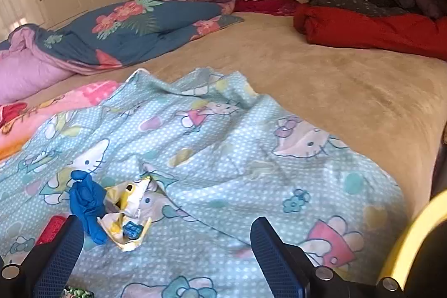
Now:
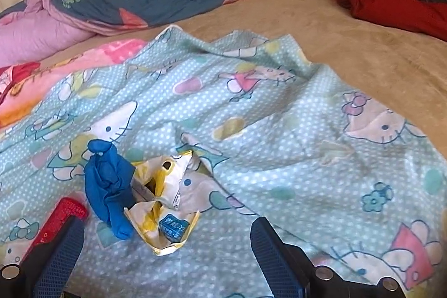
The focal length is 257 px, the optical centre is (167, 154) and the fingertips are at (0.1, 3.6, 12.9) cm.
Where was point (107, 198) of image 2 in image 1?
[86, 213]
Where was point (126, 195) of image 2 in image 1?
[100, 211]
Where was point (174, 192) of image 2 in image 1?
[135, 207]
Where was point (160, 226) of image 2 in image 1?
[123, 230]
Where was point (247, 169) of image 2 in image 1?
[190, 187]
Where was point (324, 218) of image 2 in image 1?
[248, 219]
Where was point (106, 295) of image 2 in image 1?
[87, 285]
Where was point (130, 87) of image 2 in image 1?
[104, 127]
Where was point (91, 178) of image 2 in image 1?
[74, 199]
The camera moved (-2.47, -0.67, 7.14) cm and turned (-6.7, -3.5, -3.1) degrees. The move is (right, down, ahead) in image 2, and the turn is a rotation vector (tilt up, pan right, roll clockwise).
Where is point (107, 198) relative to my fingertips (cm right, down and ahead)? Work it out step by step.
Same point in image 1: (86, 213)
Lens distortion: too large to triangulate
Depth by eye ~ 18.7 cm
Right of the camera ~ -4.5 cm
Down from the camera ~ 3.3 cm
From the fingertips = (right, down, depth) - fingertips = (-4.5, 3.3, 18.7) - (0.1, 3.6, 12.9) = (-4.6, -0.3, 5.8) cm
Between the fingers? no
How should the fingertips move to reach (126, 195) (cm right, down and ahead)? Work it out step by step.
Same point in image 1: (100, 211)
Lens distortion: too large to triangulate
Depth by eye ~ 19.9 cm
Right of the camera = (x - centre x) * depth / focal length = (126 - 167) * 19.9 / 257 = -3.2 cm
Down from the camera = (y - centre y) * depth / focal length = (195 - 154) * 19.9 / 257 = 3.2 cm
From the fingertips = (right, down, depth) - fingertips = (-3.2, 3.2, 19.9) - (0.1, 3.6, 12.9) = (-3.3, -0.4, 7.0) cm
Between the fingers? no
